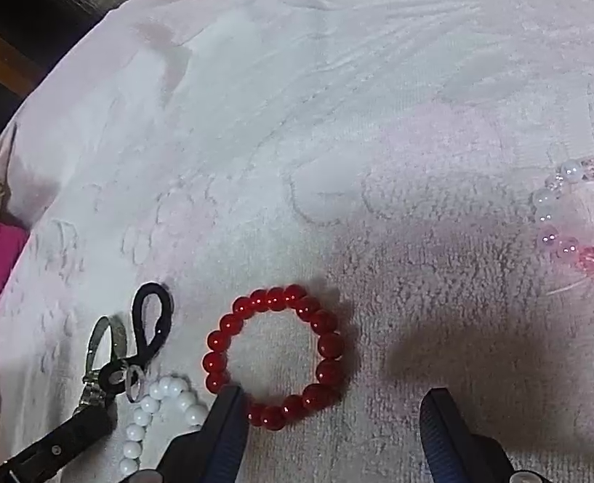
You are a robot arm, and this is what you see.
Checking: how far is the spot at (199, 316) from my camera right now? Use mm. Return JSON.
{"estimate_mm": 209}

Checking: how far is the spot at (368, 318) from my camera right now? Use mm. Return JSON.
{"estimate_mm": 152}

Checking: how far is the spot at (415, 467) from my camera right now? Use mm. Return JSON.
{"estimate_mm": 117}

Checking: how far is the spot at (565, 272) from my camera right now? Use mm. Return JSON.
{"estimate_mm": 116}

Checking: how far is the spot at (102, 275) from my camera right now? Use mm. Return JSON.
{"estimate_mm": 304}

